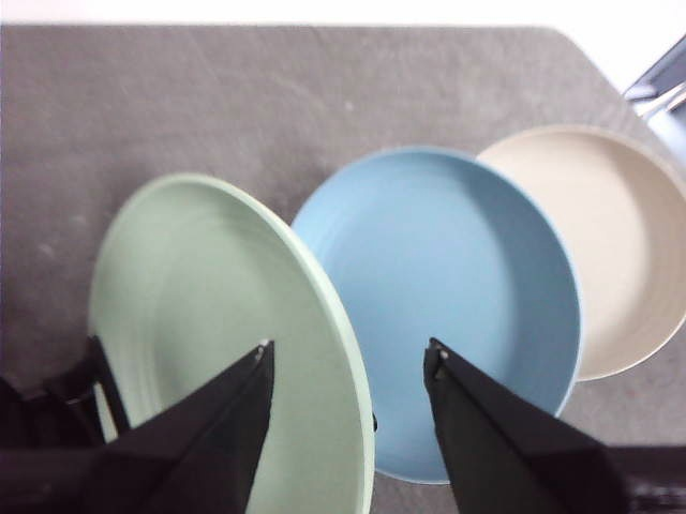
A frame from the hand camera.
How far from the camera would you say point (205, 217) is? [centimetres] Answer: The camera is 23.5 centimeters from point (205, 217).
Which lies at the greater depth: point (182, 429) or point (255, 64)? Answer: The more distant is point (255, 64).
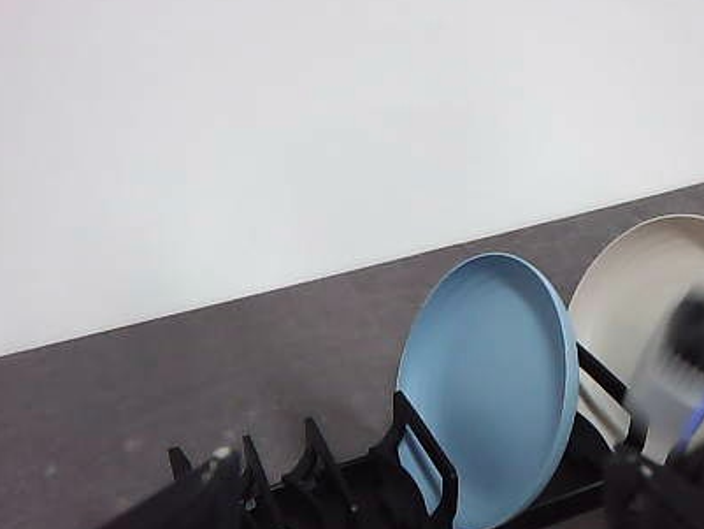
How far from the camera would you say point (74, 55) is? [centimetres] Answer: The camera is 74.1 centimeters from point (74, 55).
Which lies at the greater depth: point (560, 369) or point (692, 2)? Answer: The more distant is point (692, 2).
